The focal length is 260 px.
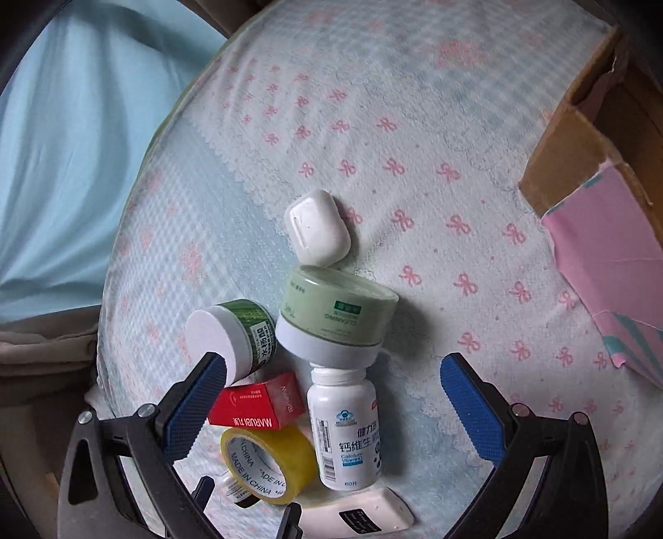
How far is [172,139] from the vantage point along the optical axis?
301 millimetres

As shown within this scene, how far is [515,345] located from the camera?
0.14m

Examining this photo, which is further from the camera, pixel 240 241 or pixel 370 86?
pixel 240 241

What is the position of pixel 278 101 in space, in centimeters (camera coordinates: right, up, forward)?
(-5.7, 19.2, 21.4)

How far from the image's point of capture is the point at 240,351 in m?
0.18

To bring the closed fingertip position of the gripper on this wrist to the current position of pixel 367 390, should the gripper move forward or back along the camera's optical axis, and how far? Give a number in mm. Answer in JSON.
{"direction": "forward", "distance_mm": 31}

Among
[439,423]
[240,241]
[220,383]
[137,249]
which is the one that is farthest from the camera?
[137,249]

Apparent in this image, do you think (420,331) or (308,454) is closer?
(420,331)

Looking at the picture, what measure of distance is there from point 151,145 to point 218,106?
0.768 feet

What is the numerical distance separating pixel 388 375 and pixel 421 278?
0.07 metres

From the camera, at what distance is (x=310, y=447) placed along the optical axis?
0.20 meters

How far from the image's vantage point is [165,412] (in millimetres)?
65

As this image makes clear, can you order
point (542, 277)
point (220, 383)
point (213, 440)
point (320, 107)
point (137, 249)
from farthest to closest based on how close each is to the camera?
point (137, 249), point (213, 440), point (320, 107), point (542, 277), point (220, 383)

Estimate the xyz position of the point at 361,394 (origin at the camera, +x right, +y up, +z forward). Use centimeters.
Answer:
(1.9, -7.3, 15.6)

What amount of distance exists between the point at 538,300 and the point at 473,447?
0.12 metres

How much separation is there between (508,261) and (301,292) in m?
0.13

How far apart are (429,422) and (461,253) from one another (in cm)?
12.5

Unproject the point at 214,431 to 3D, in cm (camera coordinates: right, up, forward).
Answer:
(-15.6, -19.5, 26.8)

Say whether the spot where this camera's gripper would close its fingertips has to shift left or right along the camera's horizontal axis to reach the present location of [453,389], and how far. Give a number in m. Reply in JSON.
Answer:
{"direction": "right", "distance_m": 0.053}

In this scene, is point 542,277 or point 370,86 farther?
point 370,86

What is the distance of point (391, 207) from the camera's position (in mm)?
171

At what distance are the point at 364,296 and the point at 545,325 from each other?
0.425ft

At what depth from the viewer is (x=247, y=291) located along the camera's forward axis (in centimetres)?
23.3

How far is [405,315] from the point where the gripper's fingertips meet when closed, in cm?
6.6

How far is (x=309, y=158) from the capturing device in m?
0.20

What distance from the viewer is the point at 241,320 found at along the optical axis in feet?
0.63

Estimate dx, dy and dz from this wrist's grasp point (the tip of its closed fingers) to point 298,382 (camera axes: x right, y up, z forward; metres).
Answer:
(-0.031, -0.050, 0.081)
